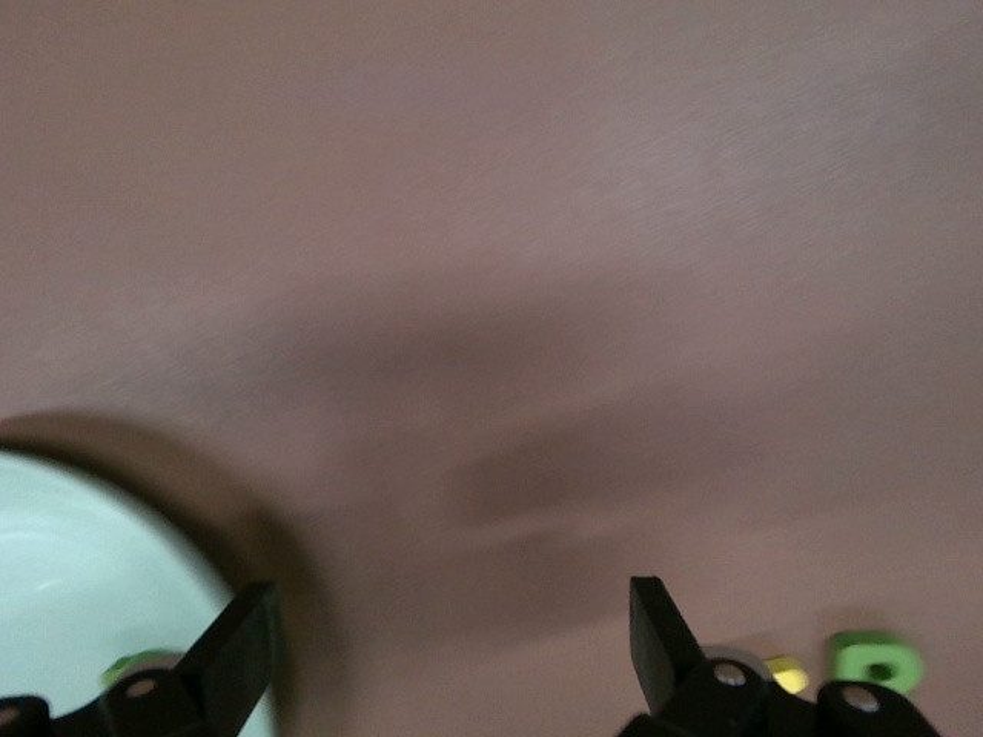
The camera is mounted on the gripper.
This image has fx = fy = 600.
How much lateral travel brings the tool tip in line with the green letter at pixel (876, 665) (cm)? Right by 14.0 cm
What vertical offset, in the gripper frame, lies between the green letter at pixel (876, 665) and the gripper's approach axis (cm)? Down by 4.3 cm
Depth of the green letter at pixel (876, 665) from the viewer (cm)? 19.9 cm
